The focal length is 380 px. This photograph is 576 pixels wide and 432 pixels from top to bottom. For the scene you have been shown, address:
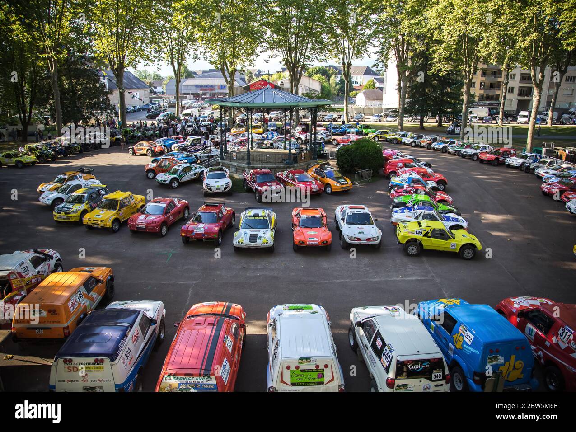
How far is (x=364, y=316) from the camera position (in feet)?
30.2

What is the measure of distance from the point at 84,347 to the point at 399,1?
43989 mm

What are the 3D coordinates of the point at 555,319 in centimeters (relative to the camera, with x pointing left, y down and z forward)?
(-620, 239, 884)

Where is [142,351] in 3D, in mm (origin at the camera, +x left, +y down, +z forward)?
(3160, 2930, 8218)

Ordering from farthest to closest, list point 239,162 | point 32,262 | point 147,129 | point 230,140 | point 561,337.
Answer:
point 147,129, point 230,140, point 239,162, point 32,262, point 561,337

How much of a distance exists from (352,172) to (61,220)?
62.2 feet

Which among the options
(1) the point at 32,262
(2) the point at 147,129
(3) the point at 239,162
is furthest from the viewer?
(2) the point at 147,129

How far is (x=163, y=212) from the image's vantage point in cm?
1742

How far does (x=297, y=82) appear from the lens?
4304cm

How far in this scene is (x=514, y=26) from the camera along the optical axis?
2966 cm

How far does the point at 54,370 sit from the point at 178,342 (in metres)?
2.21

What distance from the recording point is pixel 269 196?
22.4 meters

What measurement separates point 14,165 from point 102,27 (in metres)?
19.4

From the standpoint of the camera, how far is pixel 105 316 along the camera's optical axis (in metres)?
8.34

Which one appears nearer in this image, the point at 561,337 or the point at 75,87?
the point at 561,337

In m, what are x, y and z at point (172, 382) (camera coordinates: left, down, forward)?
(2.05, 2.96, 6.76)

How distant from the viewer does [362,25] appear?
44.1m

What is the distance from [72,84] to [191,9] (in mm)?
17066

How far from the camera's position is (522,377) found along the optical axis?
25.0ft

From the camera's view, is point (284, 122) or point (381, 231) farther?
point (284, 122)

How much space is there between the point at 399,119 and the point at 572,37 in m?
24.6

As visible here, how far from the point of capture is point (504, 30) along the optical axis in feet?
101
